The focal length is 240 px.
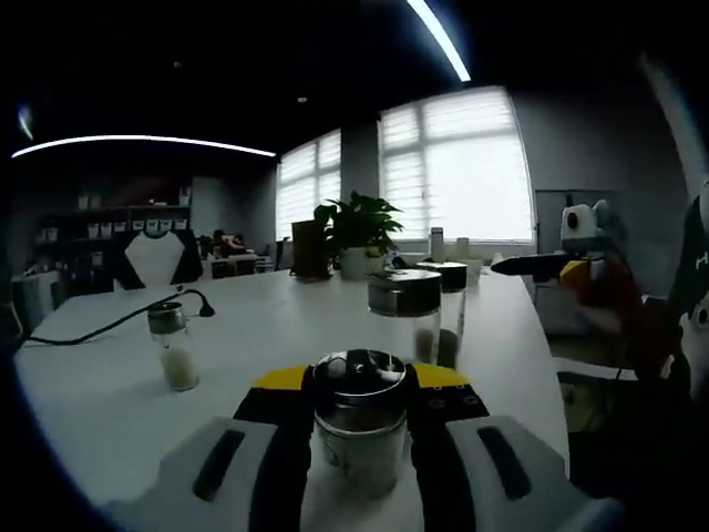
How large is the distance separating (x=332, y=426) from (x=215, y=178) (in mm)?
5606

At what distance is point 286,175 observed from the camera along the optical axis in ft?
13.080

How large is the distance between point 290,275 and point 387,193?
2046mm

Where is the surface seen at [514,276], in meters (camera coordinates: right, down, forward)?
(0.686, 0.054, 0.899)

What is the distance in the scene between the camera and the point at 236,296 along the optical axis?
0.630 m

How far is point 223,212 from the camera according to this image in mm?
4427

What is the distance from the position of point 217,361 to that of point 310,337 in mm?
152

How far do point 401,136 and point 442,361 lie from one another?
114.77 inches

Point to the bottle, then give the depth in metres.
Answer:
[358,427], 0.087 metres

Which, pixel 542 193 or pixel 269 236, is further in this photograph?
pixel 269 236

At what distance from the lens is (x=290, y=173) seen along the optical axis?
12.826ft

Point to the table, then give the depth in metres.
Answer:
(255, 333), 0.355 metres

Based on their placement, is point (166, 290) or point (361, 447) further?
point (166, 290)

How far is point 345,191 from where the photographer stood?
311.2cm

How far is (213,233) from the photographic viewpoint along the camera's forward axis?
4.225 metres

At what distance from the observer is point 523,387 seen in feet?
0.563

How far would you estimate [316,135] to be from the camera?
3.341 meters

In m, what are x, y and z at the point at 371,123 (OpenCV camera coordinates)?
(0.125, -1.884, 2.743)

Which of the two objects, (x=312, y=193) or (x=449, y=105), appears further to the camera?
(x=312, y=193)
